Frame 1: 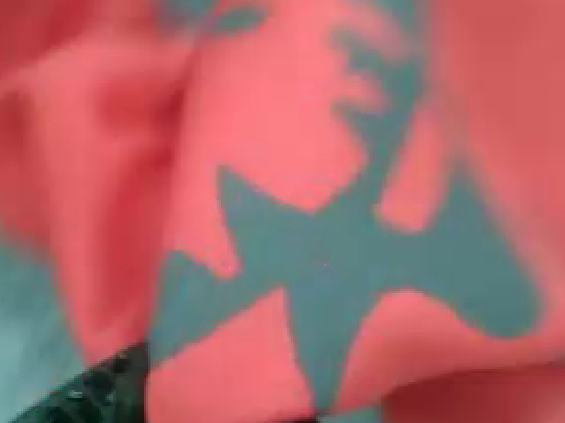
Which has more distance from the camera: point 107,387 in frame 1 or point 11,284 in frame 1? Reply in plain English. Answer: Point 11,284 in frame 1 is farther.
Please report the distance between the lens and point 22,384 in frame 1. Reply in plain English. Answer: Approximately 0.229 meters.
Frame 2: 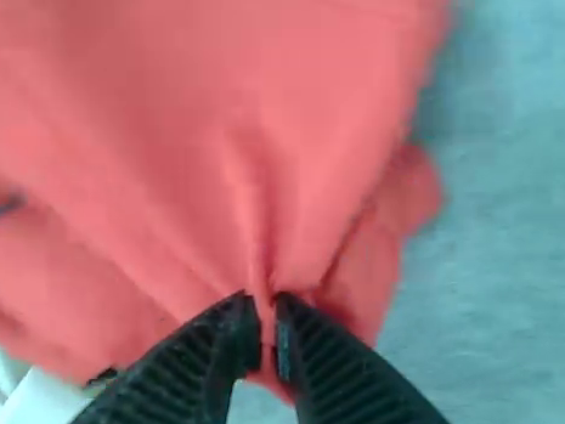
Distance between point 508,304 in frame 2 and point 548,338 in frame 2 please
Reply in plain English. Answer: I get 0.020 meters.
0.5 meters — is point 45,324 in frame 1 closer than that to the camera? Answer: yes
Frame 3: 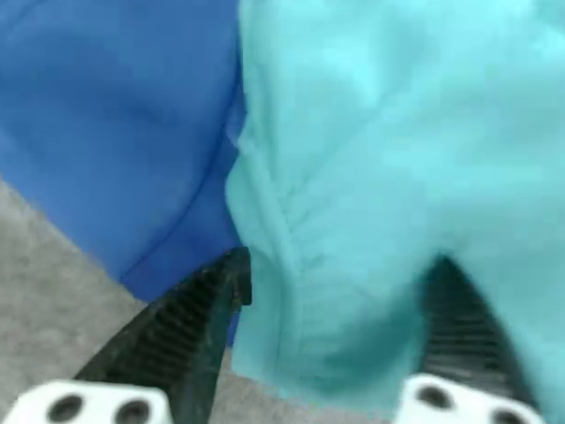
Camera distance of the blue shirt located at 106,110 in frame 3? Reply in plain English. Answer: Looks like 0.146 meters.
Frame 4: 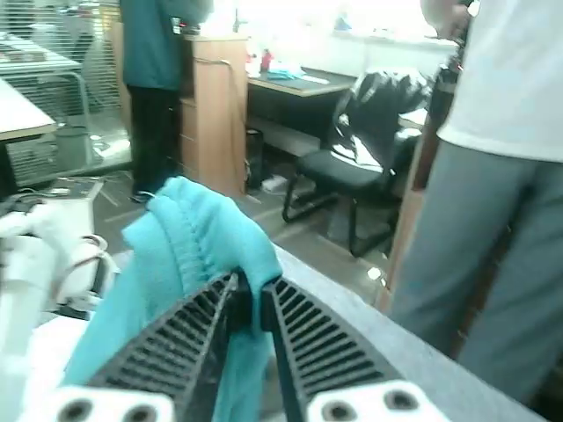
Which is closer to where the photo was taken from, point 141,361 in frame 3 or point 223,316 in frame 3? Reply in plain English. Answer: Point 141,361 in frame 3, I think.
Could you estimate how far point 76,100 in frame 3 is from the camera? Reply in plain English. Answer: 0.144 meters or so.
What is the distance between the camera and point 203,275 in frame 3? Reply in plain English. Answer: Looks like 0.117 meters.
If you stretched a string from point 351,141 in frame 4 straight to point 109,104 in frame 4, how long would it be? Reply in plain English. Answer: The distance is about 1.743 meters.
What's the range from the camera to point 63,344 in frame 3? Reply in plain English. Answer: The depth is 0.188 meters.
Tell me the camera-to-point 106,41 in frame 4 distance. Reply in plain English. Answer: Maybe 2.539 meters.
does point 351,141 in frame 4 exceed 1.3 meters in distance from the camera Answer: yes
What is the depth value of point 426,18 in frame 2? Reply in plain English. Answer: It's 0.139 meters away.
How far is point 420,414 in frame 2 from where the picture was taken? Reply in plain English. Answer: Close to 0.091 meters.
